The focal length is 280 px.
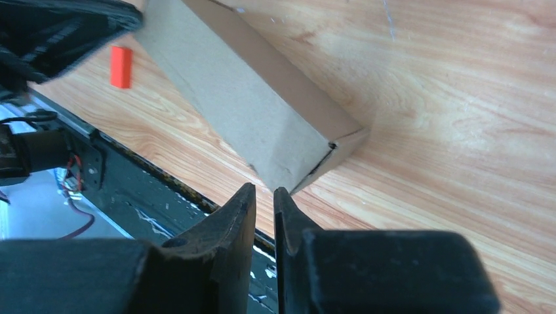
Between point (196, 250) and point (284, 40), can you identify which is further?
point (284, 40)

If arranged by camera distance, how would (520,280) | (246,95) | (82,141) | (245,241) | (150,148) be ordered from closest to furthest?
(245,241) < (246,95) < (520,280) < (150,148) < (82,141)

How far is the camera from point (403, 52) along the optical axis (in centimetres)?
21.3

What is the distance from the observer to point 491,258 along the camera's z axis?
8.25 inches

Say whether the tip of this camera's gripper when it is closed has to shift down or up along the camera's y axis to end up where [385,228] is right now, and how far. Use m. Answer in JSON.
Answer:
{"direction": "down", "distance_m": 0.046}

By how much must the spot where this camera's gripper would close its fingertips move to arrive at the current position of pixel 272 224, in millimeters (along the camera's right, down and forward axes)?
(3, 57, 154)

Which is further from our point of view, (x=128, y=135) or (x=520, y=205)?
(x=128, y=135)

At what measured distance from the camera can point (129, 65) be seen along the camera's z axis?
0.362 m

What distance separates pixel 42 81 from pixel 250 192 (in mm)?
187

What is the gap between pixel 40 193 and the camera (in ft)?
1.856

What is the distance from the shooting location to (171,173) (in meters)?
0.366

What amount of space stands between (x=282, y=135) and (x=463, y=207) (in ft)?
0.508

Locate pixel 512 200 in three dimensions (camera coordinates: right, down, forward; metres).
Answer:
(0.168, 0.032, 0.197)

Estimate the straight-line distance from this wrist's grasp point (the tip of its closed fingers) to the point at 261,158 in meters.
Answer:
0.035

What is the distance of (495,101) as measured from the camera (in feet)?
0.627

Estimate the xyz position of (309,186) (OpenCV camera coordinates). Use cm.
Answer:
(3.3, 3.0, 27.2)

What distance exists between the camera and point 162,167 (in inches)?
14.67

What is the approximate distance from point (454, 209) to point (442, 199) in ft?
0.036

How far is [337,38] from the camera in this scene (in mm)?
234

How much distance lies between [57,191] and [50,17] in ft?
1.530

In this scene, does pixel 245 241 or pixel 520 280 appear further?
pixel 520 280

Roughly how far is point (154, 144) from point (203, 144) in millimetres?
87

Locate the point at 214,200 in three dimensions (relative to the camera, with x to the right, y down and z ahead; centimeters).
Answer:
(-7.3, 5.4, 33.8)

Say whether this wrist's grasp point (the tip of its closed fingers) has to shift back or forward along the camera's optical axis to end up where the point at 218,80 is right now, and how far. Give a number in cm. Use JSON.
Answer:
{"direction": "forward", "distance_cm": 3.6}

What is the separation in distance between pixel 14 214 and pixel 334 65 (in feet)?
2.657

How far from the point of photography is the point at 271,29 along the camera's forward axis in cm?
26.1

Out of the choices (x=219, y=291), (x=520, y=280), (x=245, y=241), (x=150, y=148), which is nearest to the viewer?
(x=219, y=291)
